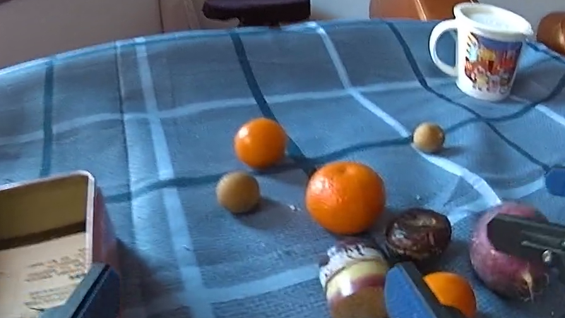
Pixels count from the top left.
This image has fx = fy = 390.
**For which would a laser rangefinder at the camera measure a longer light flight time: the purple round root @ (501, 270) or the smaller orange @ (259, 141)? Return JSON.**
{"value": "the smaller orange"}

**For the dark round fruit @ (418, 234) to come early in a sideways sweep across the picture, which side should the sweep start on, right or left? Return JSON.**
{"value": "right"}

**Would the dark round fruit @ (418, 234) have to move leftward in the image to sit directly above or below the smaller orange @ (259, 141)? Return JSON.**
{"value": "yes"}

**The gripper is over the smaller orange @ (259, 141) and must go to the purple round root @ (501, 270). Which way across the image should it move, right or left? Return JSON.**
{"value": "right"}

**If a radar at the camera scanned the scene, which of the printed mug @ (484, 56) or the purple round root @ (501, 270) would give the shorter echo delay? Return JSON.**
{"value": "the purple round root"}

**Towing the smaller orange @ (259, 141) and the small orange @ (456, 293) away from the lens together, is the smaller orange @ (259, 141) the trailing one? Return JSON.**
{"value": "no"}

